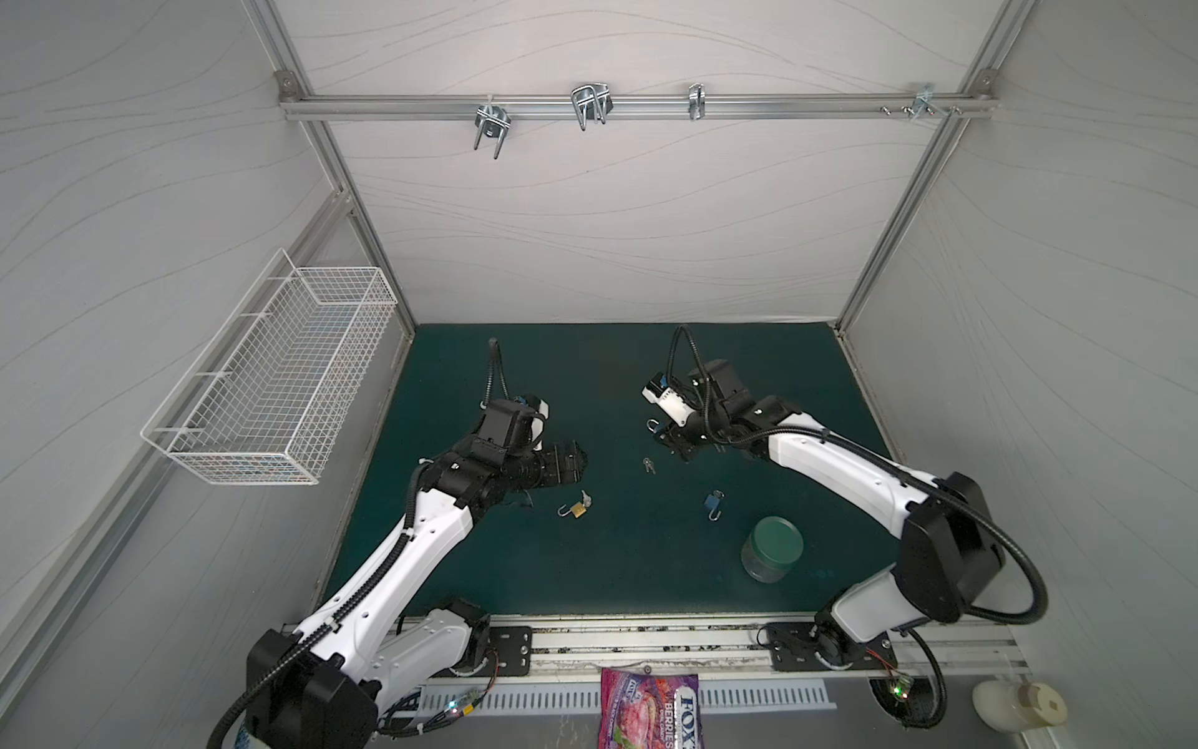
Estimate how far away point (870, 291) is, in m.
1.159
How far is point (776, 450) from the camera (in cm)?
58.4
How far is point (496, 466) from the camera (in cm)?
59.2
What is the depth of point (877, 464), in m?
0.510
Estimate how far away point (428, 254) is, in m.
1.100
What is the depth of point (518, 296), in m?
1.202
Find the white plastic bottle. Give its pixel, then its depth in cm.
(1013, 707), 64.7 cm
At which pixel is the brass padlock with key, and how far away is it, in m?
(578, 510), 0.901 m
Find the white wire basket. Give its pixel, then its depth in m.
(272, 394), 0.699 m
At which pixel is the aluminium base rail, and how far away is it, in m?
(715, 646), 0.771 m
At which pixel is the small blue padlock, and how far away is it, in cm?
(712, 500), 92.3 cm
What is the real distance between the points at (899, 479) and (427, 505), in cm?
51.4
